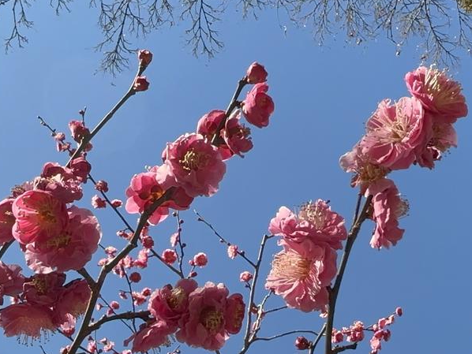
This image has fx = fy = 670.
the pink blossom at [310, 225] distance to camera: 251 millimetres.
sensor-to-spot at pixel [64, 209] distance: 254 millimetres.
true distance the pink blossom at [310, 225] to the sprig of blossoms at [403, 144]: 46 millimetres.
